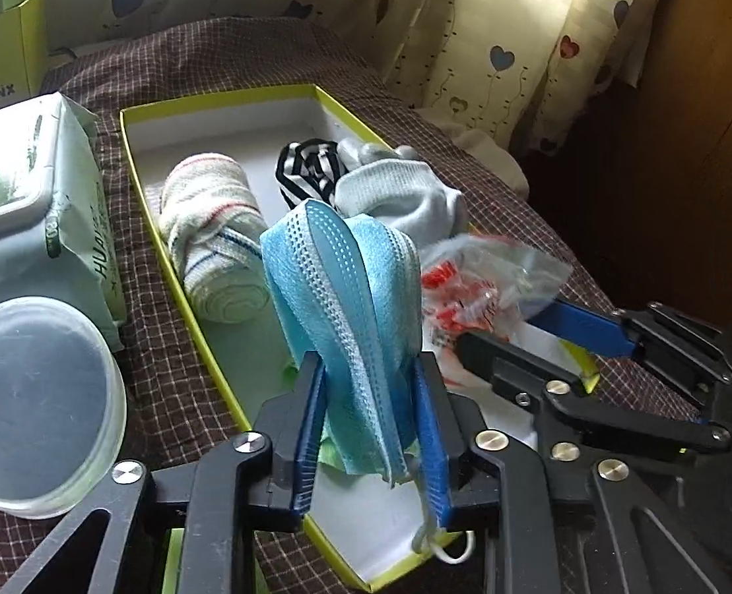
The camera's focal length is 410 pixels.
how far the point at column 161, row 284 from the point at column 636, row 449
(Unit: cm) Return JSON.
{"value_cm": 21.1}
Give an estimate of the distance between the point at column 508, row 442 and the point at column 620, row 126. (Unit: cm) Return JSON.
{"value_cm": 93.9}
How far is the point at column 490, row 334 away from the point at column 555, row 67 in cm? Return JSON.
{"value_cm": 80.4}
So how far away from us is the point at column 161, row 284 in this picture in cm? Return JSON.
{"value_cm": 18.4}
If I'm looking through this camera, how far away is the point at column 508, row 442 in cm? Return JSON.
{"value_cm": 8.0}
